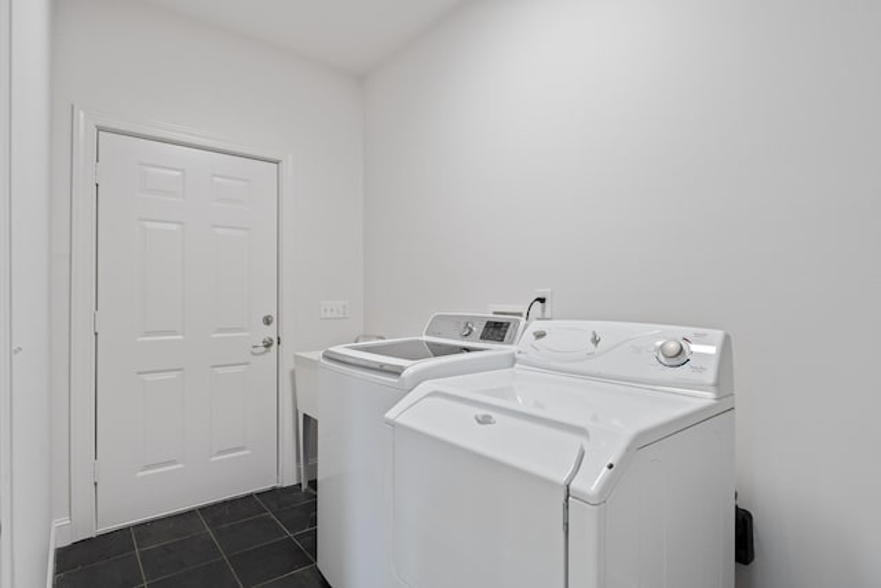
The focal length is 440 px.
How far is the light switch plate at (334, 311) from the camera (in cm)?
292.4
